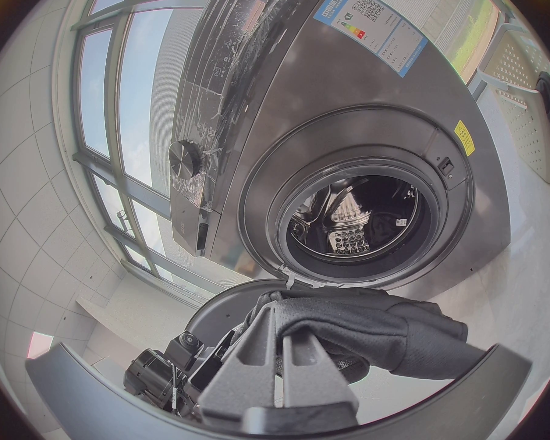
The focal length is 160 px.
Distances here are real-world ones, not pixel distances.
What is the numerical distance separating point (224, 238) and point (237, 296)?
0.14m

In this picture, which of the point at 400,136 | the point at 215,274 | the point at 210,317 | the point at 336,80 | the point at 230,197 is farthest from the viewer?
the point at 215,274

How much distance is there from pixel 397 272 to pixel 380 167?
0.29m

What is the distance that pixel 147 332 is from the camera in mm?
2092

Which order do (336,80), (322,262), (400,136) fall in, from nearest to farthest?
(336,80), (400,136), (322,262)

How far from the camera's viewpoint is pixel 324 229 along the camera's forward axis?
0.65m

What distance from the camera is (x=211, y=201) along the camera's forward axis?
26.3 cm

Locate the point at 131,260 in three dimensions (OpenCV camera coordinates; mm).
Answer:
(-3178, 904, 2695)

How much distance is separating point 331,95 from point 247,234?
0.877ft

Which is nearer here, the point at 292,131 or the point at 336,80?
the point at 336,80

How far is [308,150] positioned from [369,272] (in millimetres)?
344

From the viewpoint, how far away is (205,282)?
2.29 metres

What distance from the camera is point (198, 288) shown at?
8.583 ft

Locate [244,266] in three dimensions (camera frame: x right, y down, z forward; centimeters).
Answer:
(-8.0, 12.2, 40.2)

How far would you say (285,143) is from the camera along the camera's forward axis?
185mm

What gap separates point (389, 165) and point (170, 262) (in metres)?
2.85

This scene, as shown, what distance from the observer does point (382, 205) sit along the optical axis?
0.43 m

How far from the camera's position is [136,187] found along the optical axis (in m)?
1.20

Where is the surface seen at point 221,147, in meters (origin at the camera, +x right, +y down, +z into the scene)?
(-0.071, -0.095, 0.192)

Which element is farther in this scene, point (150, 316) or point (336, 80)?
point (150, 316)

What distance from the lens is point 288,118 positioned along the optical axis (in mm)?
160

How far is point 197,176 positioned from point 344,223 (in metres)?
0.56

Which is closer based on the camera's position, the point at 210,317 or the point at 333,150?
the point at 333,150
